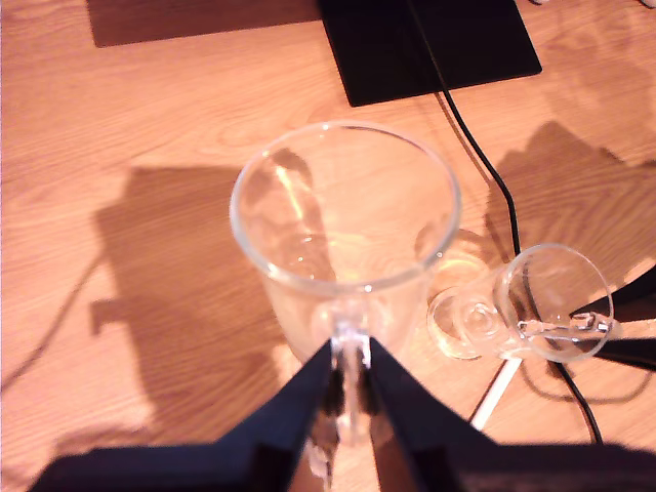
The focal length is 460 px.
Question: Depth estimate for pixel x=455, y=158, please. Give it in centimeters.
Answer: ~38.3 centimeters.

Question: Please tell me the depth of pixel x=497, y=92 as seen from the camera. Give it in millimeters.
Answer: ~407 millimeters.

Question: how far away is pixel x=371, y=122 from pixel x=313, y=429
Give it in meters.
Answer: ~0.321 meters.

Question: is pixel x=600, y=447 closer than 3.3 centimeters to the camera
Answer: Nope.

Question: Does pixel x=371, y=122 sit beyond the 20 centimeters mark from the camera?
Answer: Yep.

